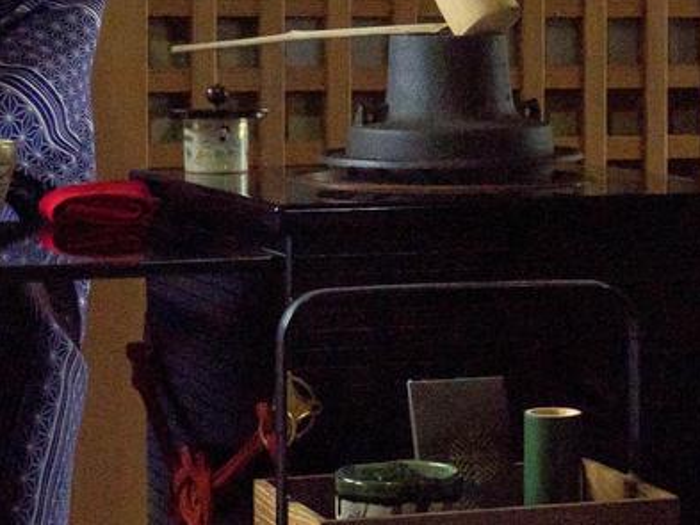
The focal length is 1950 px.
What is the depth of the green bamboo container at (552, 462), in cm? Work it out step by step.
Edges: (553, 406), (552, 503)
True size ≈ 9.2 cm
Size in pixels = √((553 − 552)² + (503 − 406)²) = 97 px
Distance = focal length × true size ÷ size in pixels = 1950 × 9.2 ÷ 97 = 184.9 cm
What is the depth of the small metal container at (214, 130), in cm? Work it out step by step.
Edges: (220, 84), (220, 176)
True size ≈ 11.1 cm
Size in pixels = 176 − 84 = 92 px
Distance = focal length × true size ÷ size in pixels = 1950 × 11.1 ÷ 92 = 235.3 cm
